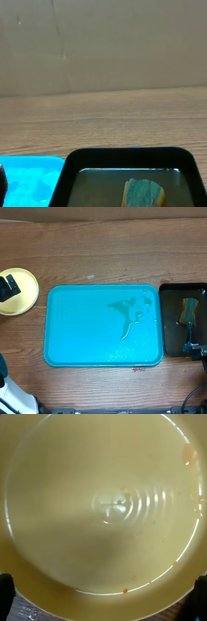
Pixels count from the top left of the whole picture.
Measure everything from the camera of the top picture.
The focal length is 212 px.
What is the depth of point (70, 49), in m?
0.601
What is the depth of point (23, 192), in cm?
32.2
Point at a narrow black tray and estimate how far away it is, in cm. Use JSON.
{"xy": [127, 155], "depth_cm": 33.6}
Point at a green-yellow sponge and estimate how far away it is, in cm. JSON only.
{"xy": [144, 197], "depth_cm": 26.2}
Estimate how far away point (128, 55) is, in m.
0.598
